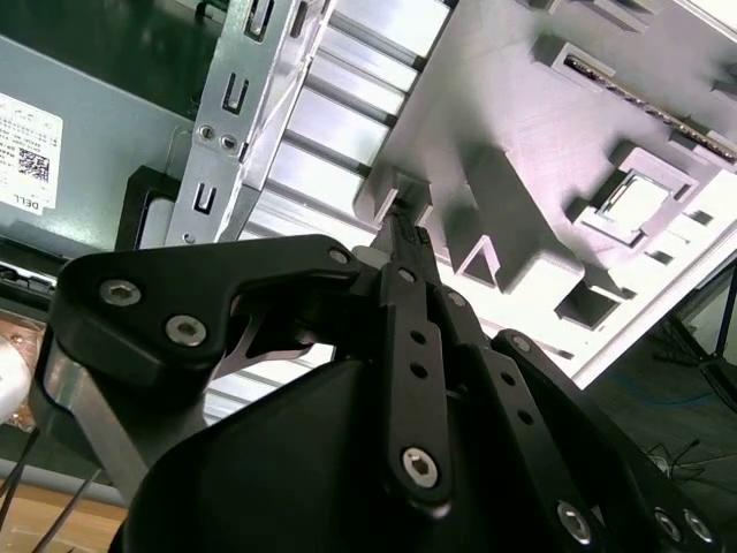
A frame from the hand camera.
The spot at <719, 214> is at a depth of 0.34 m.
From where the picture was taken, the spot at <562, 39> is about 0.26 m away.
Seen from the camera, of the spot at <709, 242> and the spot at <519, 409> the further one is the spot at <709, 242>.
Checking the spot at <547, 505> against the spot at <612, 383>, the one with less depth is the spot at <547, 505>.
